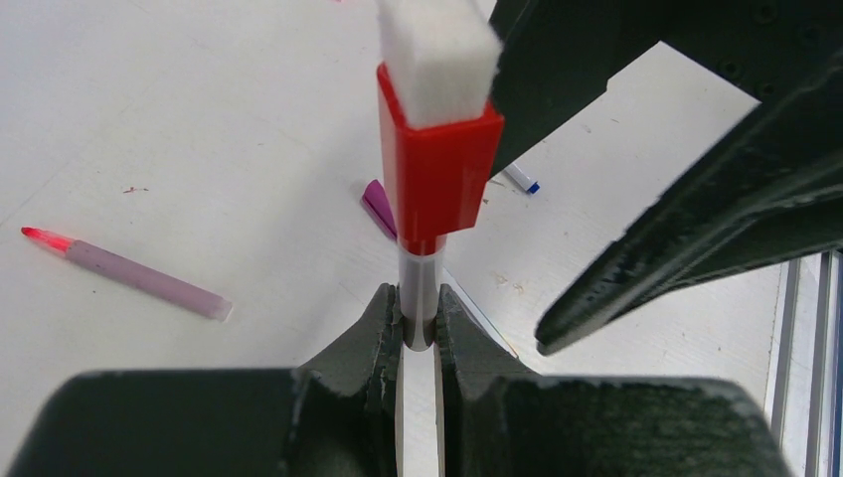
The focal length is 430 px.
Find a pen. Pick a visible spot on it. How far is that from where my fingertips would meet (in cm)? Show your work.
Where the fingertips would meet: pixel (423, 296), depth ≈ 14.9 cm
Pen: pixel (94, 258), depth ≈ 21.2 cm
Ahead = object depth − fingertip depth = 21.2 − 14.9 = 6.3 cm
Right of the fingertips ≈ -16.4 cm
Down from the fingertips ≈ -1.0 cm
Distance = √(ahead² + right² + down²) = √(6.3² + (-16.4)² + (-1.0)²) = 17.6 cm
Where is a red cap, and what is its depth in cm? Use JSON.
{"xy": [440, 156], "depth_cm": 5.1}
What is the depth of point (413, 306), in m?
0.106
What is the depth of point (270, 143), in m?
0.262
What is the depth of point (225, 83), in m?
0.268
